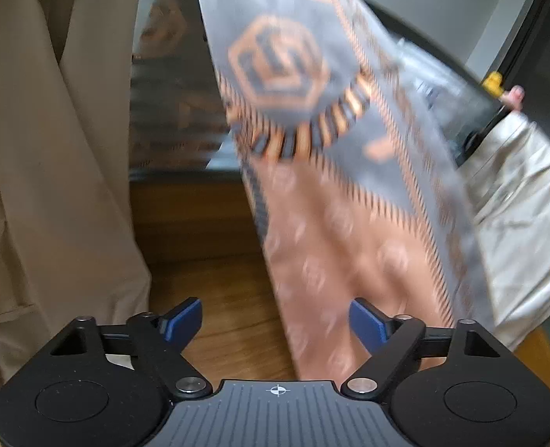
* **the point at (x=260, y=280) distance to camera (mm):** 394
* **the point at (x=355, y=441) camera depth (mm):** 42
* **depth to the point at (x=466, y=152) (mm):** 440
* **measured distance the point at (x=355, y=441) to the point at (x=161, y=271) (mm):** 349
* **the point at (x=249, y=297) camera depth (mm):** 371
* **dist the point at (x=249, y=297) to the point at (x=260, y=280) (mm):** 32
